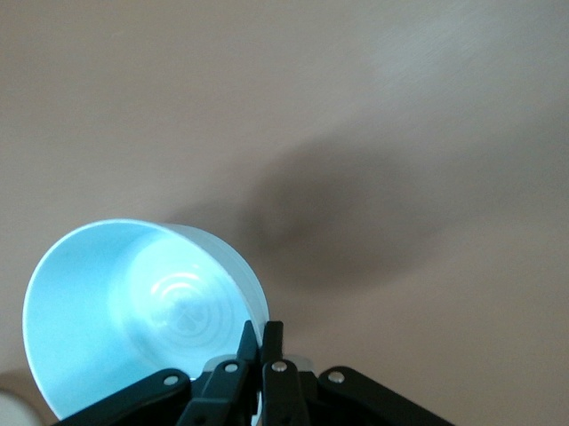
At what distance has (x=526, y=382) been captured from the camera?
25.1 cm

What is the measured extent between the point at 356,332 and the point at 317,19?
0.22 metres

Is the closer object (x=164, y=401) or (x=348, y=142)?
(x=164, y=401)

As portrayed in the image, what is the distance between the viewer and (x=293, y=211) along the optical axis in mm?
252

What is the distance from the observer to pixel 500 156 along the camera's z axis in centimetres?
22.1

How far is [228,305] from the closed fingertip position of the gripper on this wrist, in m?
0.03

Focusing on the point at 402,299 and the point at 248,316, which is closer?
the point at 248,316

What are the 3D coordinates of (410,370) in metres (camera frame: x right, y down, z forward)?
(0.096, 0.121, 0.265)

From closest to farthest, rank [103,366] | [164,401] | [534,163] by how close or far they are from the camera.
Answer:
[164,401] < [103,366] < [534,163]

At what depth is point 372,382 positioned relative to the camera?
0.353 ft

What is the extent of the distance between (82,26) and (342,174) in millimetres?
217

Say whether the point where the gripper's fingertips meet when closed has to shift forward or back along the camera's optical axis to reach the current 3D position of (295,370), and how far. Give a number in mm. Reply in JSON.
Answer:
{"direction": "back", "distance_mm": 49}

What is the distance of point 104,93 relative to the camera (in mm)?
256

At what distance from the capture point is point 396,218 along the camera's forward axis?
24.1cm

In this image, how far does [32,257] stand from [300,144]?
0.26 metres

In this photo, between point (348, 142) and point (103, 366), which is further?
point (348, 142)

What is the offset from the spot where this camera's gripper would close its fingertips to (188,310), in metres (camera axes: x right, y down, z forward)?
(-0.042, -0.008, 0.022)

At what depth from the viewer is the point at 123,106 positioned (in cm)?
25.6

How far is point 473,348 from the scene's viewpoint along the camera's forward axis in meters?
0.25

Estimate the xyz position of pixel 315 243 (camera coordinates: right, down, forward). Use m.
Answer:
(0.021, 0.022, 0.254)

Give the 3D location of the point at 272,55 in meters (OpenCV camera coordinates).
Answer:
(-0.010, -0.107, 0.230)

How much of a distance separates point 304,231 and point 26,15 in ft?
0.85

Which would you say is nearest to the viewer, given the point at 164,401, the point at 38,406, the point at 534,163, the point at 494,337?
the point at 164,401

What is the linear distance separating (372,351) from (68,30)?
1.088 feet

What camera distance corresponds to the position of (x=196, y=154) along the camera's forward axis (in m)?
0.26

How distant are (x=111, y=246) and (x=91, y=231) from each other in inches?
0.98

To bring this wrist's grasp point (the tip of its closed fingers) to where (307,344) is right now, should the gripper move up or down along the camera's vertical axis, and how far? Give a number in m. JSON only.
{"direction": "down", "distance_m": 0.045}
